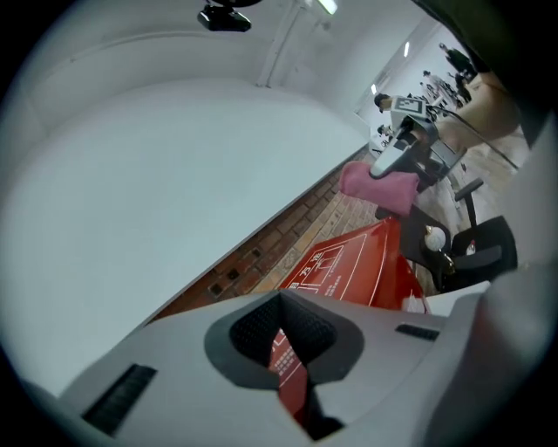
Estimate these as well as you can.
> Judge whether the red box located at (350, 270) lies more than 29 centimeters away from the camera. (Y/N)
N
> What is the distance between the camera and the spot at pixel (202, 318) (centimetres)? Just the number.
6.1
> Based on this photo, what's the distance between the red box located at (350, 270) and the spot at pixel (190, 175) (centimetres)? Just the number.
49.3
